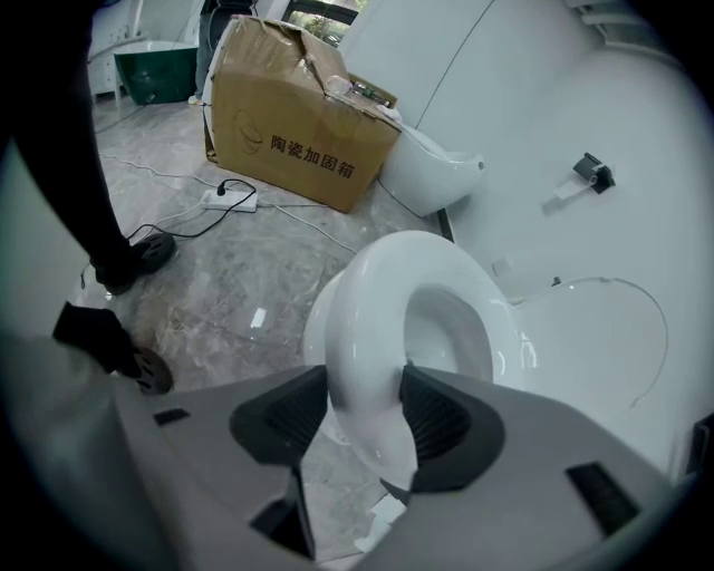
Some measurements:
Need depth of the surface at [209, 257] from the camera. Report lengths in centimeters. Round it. 44 centimeters
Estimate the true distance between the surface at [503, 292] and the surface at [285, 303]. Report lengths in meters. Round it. 0.99 meters
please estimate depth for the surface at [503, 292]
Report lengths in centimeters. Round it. 70 centimeters
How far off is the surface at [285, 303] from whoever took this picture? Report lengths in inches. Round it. 20 inches
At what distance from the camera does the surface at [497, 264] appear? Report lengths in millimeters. 788 millimeters
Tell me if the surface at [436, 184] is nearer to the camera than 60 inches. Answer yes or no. Yes
